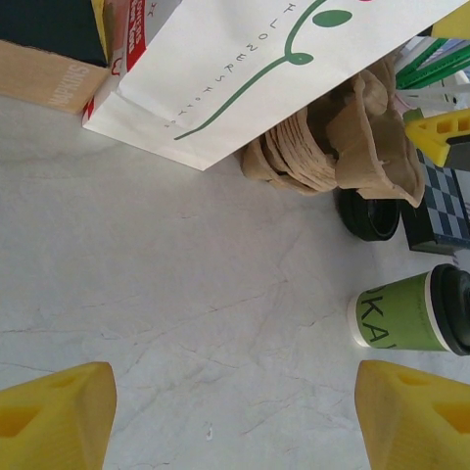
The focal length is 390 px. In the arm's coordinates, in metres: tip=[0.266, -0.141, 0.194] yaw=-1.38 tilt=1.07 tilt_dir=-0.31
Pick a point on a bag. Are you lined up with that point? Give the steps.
Bag: pixel (210, 72)
Going straight down, the gripper lands at: (24, 397)
Gap right in the image ~ 0.036 m
Gap up in the image ~ 0.176 m
Image right, in the arm's axes = (cos(yaw), sin(yaw)) = (cos(-1.38), sin(-1.38)) = (0.190, -0.982)
Image up, in the arm's axes = (-sin(yaw), cos(yaw)) = (0.982, 0.190)
Move = gap right * image right + gap up * image up = 0.036 * (0.190, -0.982) + 0.176 * (0.982, 0.190) = (0.180, -0.002) m
Target = tip + move = (0.266, -0.141) + (0.180, -0.002) = (0.446, -0.143) m
Length of the move = sqrt(0.180**2 + (-0.002)**2) = 0.180 m
Lined up (within 0.02 m)? 0.180 >= 0.02, so no
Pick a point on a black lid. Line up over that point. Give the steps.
Black lid: pixel (455, 293)
Going straight down, the gripper lands at: (24, 397)
Gap right in the image ~ 0.319 m
Gap up in the image ~ 0.090 m
Image right, in the arm's axes = (cos(yaw), sin(yaw)) = (cos(-1.38), sin(-1.38)) = (0.190, -0.982)
Image up, in the arm's axes = (-sin(yaw), cos(yaw)) = (0.982, 0.190)
Move = gap right * image right + gap up * image up = 0.319 * (0.190, -0.982) + 0.090 * (0.982, 0.190) = (0.149, -0.296) m
Target = tip + move = (0.266, -0.141) + (0.149, -0.296) = (0.415, -0.437) m
Length of the move = sqrt(0.149**2 + (-0.296)**2) = 0.331 m
Lined up to begin with (within 0.02 m)? 0.331 >= 0.02, so no
